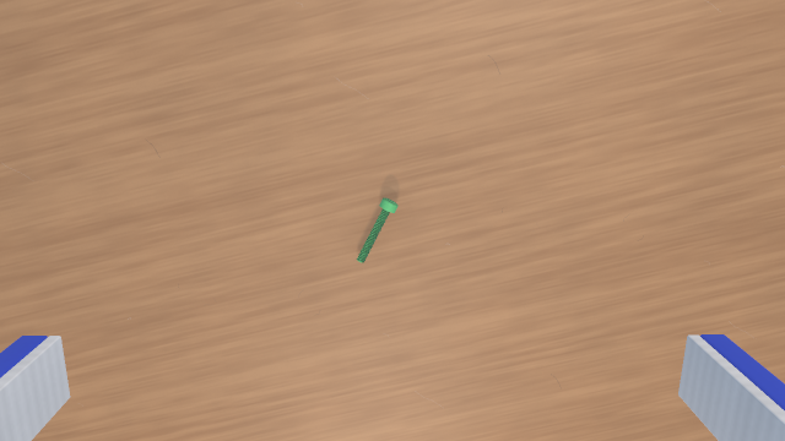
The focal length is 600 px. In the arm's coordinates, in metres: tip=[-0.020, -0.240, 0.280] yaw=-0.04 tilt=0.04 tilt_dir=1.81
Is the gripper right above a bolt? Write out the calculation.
Bolt: at (377, 228)
Where the gripper would land: (383, 156)
Gap right in the picture ≈ -0.004 m
Gap up in the picture ≈ -0.046 m
Picture right, in the arm's axes = (cos(yaw), sin(yaw)) = (cos(-0.04), sin(-0.04)) = (0.999, -0.040)
Picture up, in the arm's axes = (-sin(yaw), cos(yaw)) = (0.040, 0.999)
Move = gap right · picture right + gap up · picture up = -0.004 · (0.999, -0.040) + (-0.046) · (0.040, 0.999) = (-0.006, -0.046) m
Goal = tip + move = (-0.020, -0.240) + (-0.006, -0.046) = (-0.026, -0.286) m
Length of the move = √((-0.006)² + (-0.046)²) = 0.046 m
Lined up (within 0.02 m)? 0.046 ≥ 0.02, so no
